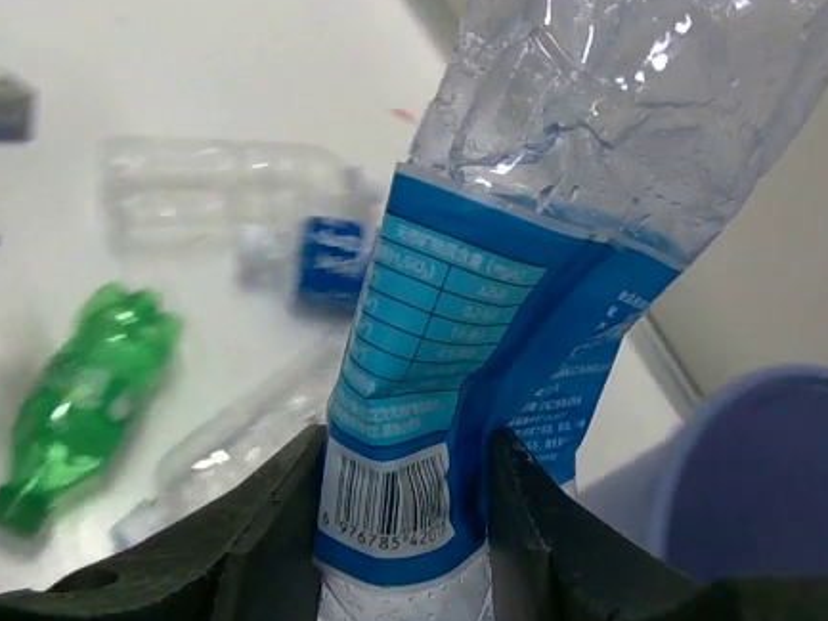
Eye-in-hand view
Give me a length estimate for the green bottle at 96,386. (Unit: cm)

16.0

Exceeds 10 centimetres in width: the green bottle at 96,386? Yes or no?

no

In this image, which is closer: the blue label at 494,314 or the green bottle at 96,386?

blue label

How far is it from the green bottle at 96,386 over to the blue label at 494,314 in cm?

37.2

